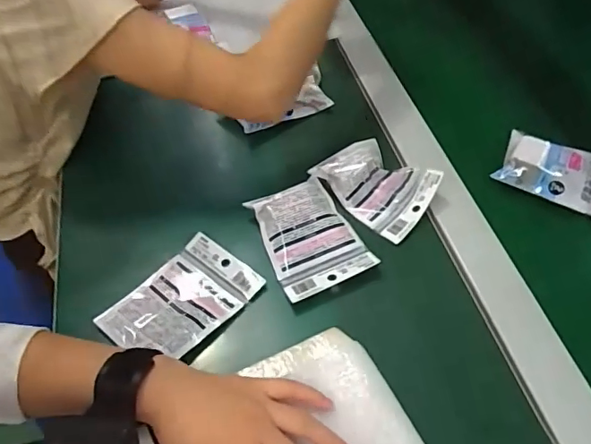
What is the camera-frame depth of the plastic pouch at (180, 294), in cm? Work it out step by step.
Edges: (123, 348), (234, 255)
True size across the line of sight ≈ 14.2 cm
Size in the image = √((234 - 123)² + (348 - 255)²) = 145 px
Focal length ≈ 510 px
Distance = focal length · true size / size in the image = 510 · 14.2 / 145 = 49.9 cm
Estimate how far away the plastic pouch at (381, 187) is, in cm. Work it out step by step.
Edges: (320, 162), (416, 225)
True size across the line of sight ≈ 12.8 cm
Size in the image = √((416 - 320)² + (225 - 162)²) = 115 px
Distance = focal length · true size / size in the image = 510 · 12.8 / 115 = 56.8 cm
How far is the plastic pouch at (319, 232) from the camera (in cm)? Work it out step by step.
Edges: (289, 187), (336, 285)
True size across the line of sight ≈ 11.3 cm
Size in the image = √((336 - 289)² + (285 - 187)²) = 109 px
Distance = focal length · true size / size in the image = 510 · 11.3 / 109 = 52.9 cm
